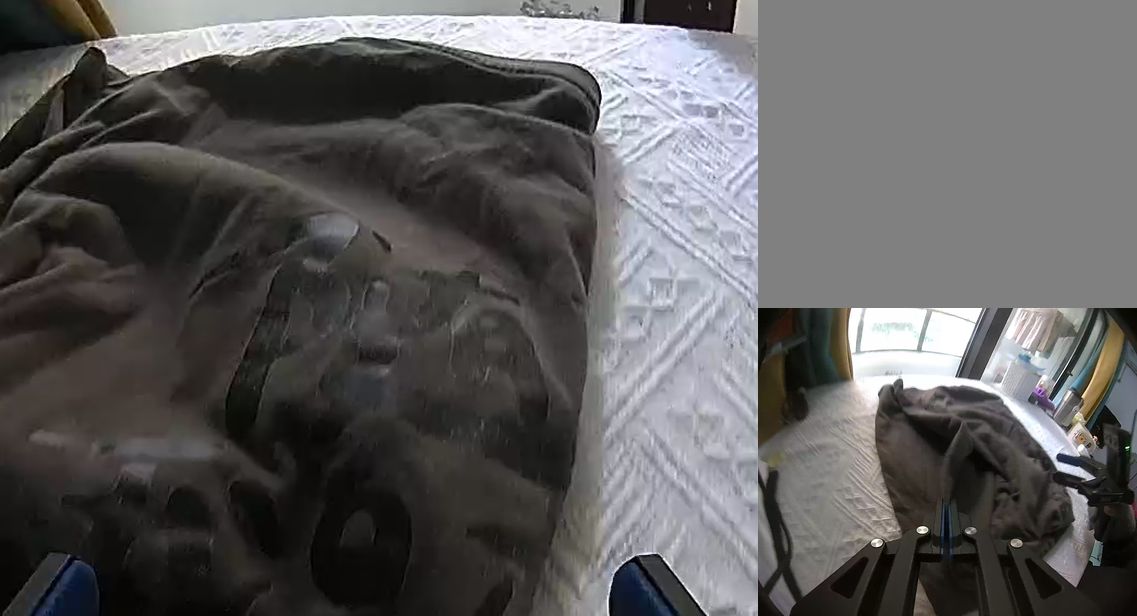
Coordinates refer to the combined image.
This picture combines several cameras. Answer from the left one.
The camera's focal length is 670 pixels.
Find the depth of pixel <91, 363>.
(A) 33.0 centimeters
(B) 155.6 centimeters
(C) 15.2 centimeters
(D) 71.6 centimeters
(C)

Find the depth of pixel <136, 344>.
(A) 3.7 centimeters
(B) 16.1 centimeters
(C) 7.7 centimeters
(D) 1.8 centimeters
(B)

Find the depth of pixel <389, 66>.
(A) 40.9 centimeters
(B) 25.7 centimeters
(B)

